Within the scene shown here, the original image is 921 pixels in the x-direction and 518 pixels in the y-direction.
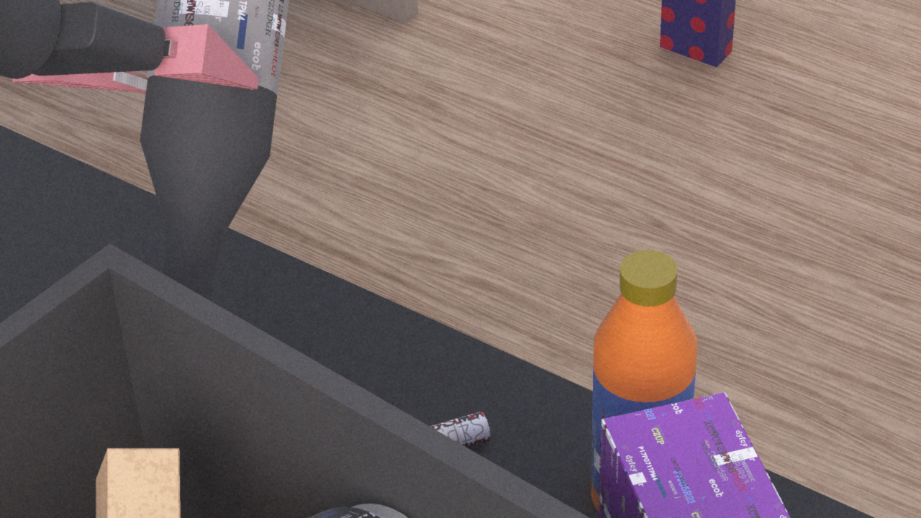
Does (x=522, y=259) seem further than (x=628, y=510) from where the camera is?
Yes

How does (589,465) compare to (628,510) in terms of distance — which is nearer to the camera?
(628,510)

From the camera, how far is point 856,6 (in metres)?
2.928

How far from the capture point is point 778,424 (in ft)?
7.562

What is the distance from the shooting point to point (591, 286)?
8.175ft

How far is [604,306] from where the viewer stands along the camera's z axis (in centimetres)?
246.3

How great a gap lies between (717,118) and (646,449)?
1.832 m

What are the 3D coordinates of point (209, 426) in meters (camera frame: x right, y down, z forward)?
(-0.128, 0.085, 1.005)

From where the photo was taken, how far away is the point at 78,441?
1.019 meters

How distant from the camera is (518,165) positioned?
8.779ft

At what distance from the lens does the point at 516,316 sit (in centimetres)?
245.5

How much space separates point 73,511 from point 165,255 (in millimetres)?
171

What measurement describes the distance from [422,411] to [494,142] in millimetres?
1535

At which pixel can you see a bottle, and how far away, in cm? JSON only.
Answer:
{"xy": [211, 133], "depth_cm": 111.5}

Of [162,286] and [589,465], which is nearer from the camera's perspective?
[162,286]

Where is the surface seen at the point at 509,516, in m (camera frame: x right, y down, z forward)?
(0.021, 0.113, 0.866)

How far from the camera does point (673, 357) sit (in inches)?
41.18

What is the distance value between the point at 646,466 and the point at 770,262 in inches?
63.19
